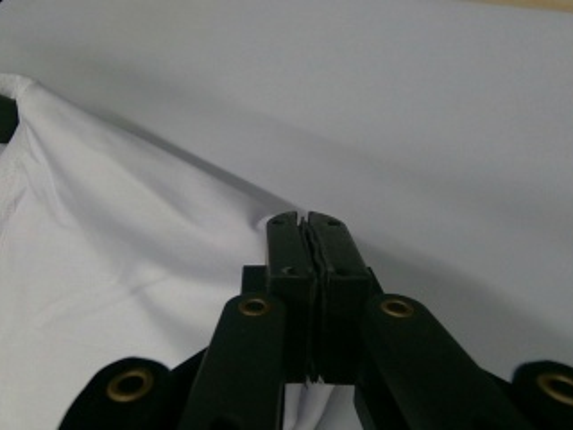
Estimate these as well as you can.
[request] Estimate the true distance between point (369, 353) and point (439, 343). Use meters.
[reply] 0.011
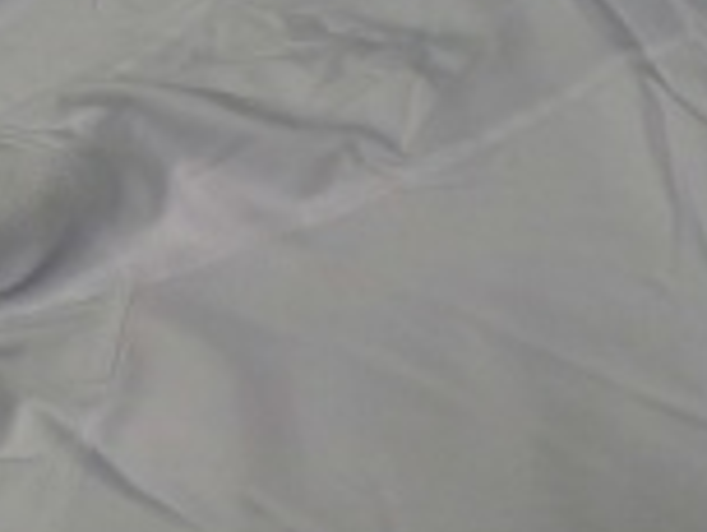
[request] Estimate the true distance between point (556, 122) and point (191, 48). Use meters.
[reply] 0.111
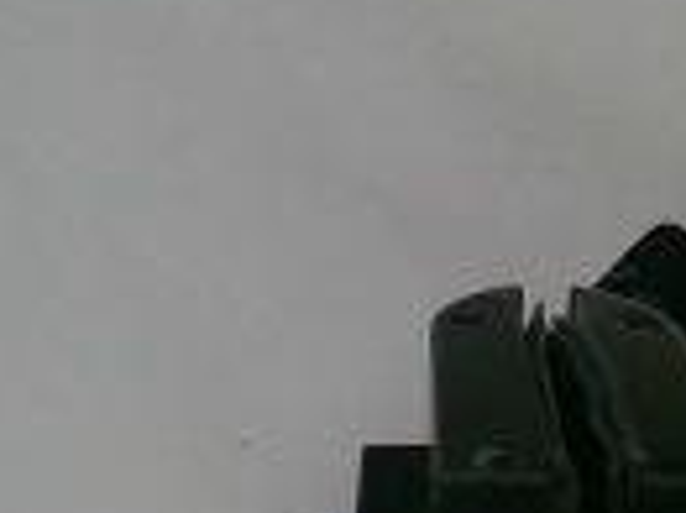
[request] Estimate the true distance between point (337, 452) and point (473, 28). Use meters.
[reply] 0.079
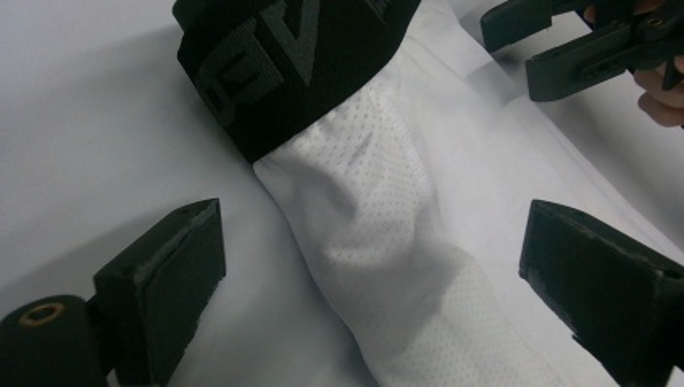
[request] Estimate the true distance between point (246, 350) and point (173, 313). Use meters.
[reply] 0.035
